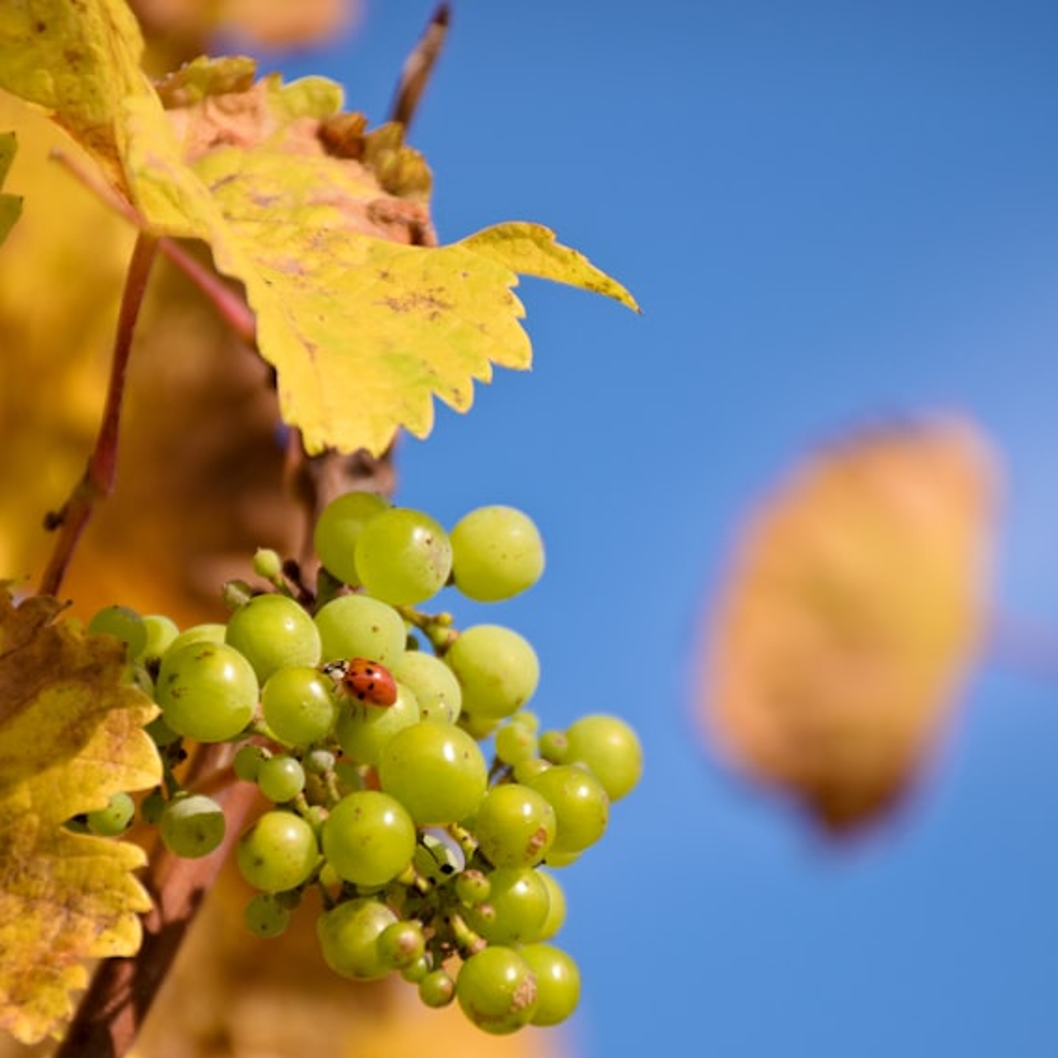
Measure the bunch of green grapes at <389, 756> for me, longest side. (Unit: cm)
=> I'd say 6.5cm.
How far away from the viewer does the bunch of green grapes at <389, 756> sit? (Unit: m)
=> Approximately 0.294m.
